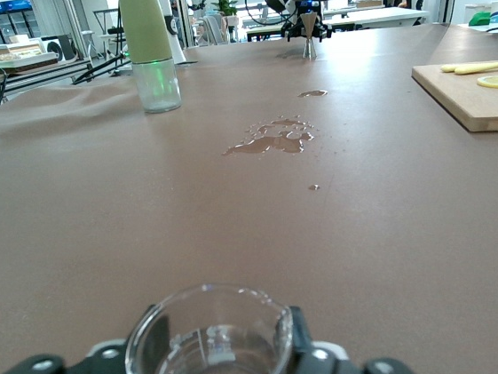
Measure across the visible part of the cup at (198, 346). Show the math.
Actual span ≈ 5.9 cm
Edges: (127, 346), (291, 346)
Span in pixels = 291 - 127 = 164 px
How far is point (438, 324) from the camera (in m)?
0.17
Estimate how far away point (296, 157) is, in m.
0.36
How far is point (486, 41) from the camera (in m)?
0.92
